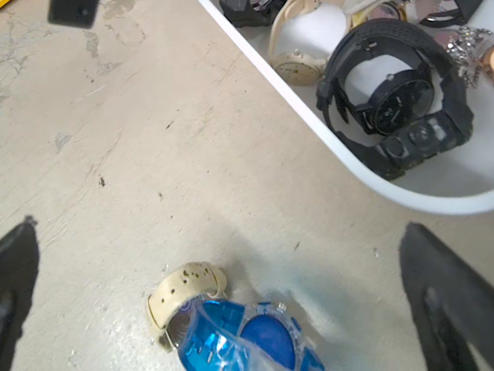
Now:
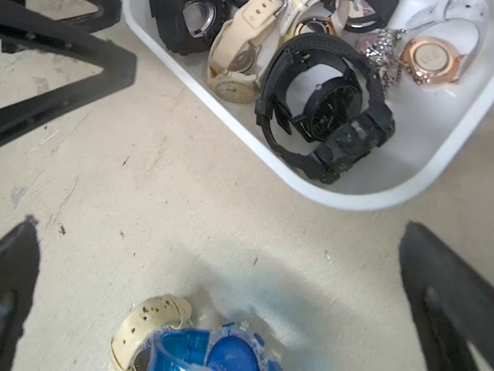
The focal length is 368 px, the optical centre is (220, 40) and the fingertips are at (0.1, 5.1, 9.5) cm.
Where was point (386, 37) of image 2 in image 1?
[468, 35]
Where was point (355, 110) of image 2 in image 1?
[423, 108]
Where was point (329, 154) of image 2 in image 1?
[398, 149]
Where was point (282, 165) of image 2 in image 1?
[345, 151]
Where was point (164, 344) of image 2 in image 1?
[206, 311]
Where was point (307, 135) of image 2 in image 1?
[367, 126]
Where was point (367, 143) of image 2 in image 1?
[443, 143]
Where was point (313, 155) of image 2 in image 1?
[379, 147]
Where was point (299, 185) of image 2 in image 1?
[362, 174]
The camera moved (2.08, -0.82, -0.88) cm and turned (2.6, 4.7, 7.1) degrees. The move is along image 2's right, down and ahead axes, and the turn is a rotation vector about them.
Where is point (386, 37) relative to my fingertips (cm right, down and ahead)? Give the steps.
Match in image 1: (468, 35)
Lens distortion: small
Corrected for the turn = (468, 35) rotated by (-2.6, -4.7, -7.1) degrees = (425, 24)
Parallax in x = 425 - 386 = 39 px
Pixels from centre = 425 - 220 = 205 px
Depth = (focal length · move right - pixels from centre · move ahead) / parallax = (368 · 2.08 - 205 · (-0.88)) / 39 = (765.44 - (-180.4)) / 39 = 945.84 / 39 = 24.3 cm
Right of the camera = (x - centre x) · depth / focal length = (386 - 220) · 24.3 / 368 = 11.0 cm
Down from the camera = (y - centre y) · depth / focal length = (37 - 40) · 24.3 / 368 = -0.2 cm
From the fingertips = (right, down, depth) - fingertips = (11.0, -0.2, 24.3) - (0.1, 5.1, 9.5) = (10.9, -5.3, 14.8) cm
If I closed now, would that point be between the fingertips? no
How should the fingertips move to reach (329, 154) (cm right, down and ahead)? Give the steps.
Match in image 1: (398, 149)
Lens distortion: small
Corrected for the turn = (398, 149) rotated by (-2.6, -4.7, -7.1) degrees = (377, 142)
Parallax in x = 377 - 329 = 48 px
Pixels from centre = 377 - 220 = 157 px
Depth = (focal length · move right - pixels from centre · move ahead) / parallax = (368 · 2.08 - 157 · (-0.88)) / 48 = (765.44 - (-138.16)) / 48 = 903.6 / 48 = 18.8 cm
Right of the camera ≈ 5.6 cm
Down from the camera ≈ 5.5 cm
From the fingertips = (right, down, depth) - fingertips = (5.6, 5.5, 18.8) - (0.1, 5.1, 9.5) = (5.5, 0.4, 9.3) cm
If I closed now, would that point be between the fingertips? no
